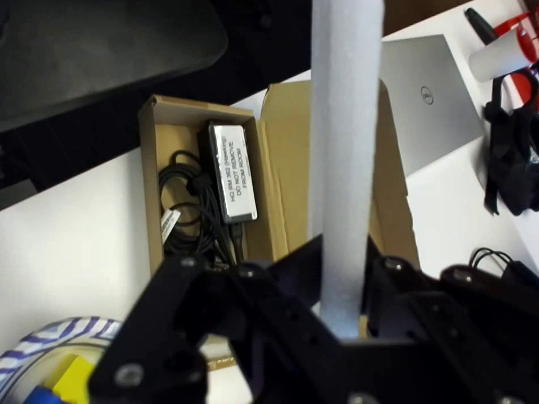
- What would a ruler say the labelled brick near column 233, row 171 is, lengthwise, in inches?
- It's about 4.2 inches long.
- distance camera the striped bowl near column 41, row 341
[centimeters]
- Estimated at 31.0 centimeters.
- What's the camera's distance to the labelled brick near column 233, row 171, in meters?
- Close to 0.446 meters.
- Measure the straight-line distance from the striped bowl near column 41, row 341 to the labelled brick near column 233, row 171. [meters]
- My estimate is 0.236 meters.
